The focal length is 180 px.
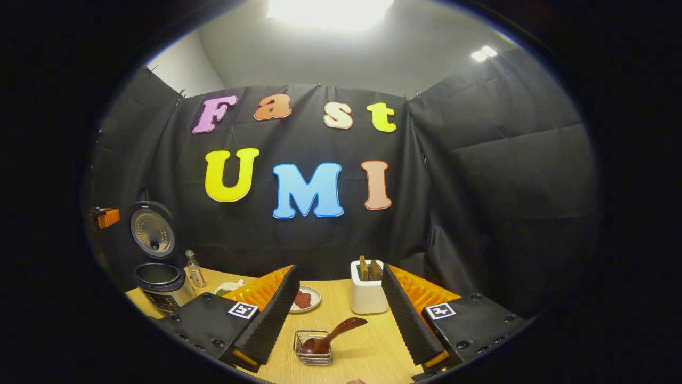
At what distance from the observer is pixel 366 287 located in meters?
0.419

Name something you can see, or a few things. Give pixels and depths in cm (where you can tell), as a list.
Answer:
- cooker (163, 285)
- wire chopstick holder (311, 349)
- white toaster (368, 295): 41.8 cm
- small bottle (195, 270)
- light wooden table (367, 352)

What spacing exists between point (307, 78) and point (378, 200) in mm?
1462

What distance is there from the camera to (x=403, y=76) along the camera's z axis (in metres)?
1.396

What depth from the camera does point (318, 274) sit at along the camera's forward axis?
0.832 meters

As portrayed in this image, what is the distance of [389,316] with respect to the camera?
409 millimetres

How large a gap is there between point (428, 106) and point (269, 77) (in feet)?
4.836

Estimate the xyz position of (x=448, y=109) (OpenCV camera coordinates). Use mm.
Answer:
(638, -590, 760)

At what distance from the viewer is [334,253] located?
0.866 meters

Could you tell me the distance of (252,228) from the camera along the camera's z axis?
2.547 feet

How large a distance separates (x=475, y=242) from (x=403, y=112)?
3.694ft

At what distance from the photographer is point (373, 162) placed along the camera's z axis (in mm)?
985

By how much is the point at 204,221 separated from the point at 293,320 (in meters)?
0.725

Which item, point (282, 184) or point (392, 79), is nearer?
point (282, 184)

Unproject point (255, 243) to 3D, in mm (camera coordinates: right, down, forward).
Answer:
(-447, 277, 770)

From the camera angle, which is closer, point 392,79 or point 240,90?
point 240,90

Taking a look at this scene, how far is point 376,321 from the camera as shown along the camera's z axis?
38.5 centimetres

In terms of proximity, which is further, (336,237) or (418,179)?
(418,179)
